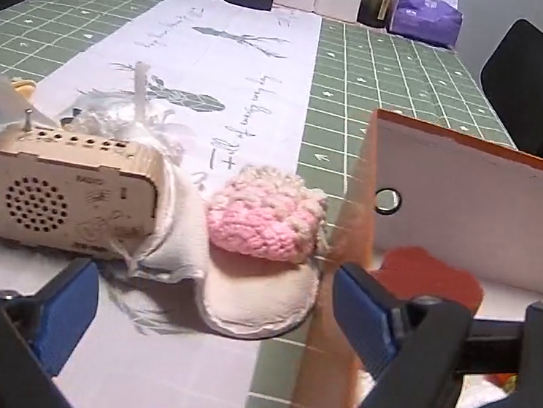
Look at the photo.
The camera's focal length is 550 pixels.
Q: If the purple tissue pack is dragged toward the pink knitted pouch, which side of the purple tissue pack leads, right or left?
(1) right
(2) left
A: 2
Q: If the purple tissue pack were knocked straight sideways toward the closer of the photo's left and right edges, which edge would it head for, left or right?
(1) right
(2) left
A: 1
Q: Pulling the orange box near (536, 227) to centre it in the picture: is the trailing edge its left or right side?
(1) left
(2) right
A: 2
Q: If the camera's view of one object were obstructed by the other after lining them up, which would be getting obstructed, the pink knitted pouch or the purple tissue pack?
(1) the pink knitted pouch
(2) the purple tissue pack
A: 2
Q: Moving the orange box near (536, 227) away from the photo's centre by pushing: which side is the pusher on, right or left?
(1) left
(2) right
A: 1
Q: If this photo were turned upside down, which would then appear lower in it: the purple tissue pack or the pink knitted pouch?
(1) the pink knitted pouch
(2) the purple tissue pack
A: 2
